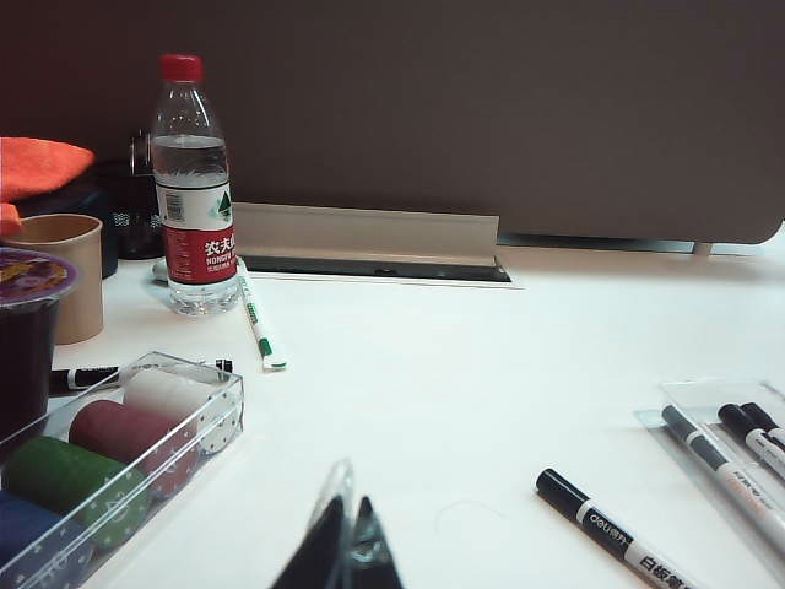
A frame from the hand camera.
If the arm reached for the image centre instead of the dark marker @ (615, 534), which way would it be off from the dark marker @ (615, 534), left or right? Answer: Left.
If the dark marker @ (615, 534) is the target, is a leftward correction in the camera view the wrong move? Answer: Yes.
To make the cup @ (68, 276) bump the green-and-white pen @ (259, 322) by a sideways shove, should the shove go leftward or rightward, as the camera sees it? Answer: Rightward.
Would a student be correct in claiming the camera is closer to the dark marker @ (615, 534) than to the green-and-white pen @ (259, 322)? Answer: Yes.
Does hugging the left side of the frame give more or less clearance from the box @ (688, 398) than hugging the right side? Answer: More.
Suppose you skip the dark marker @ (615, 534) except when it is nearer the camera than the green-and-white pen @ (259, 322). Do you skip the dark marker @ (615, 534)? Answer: No.
